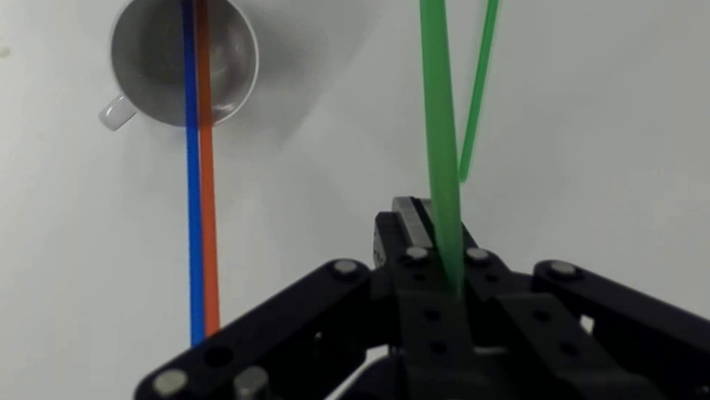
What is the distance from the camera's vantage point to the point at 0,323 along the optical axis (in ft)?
1.51

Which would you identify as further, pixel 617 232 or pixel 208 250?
pixel 617 232

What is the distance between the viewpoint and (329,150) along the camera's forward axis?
0.44 metres

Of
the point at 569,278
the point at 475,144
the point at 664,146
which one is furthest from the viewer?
the point at 664,146

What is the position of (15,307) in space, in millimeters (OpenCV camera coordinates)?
(-322, 102, 456)

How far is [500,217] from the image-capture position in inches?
19.60

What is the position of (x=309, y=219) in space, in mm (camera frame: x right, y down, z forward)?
(-42, 18, 466)

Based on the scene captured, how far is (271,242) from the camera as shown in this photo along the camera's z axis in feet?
1.54

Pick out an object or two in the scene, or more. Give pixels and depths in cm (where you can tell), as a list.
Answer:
- table (47, 225): 42.8 cm
- green straw (439, 86)

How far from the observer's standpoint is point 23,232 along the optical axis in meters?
0.43

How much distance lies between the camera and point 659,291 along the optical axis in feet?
1.84

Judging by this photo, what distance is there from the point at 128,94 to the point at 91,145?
128mm

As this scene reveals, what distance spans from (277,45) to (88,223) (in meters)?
0.23

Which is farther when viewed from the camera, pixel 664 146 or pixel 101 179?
pixel 664 146

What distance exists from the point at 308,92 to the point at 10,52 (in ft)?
0.77

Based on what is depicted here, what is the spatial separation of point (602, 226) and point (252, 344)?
19.63 inches

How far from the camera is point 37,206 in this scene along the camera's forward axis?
0.42 m

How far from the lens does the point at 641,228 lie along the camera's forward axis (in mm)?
527
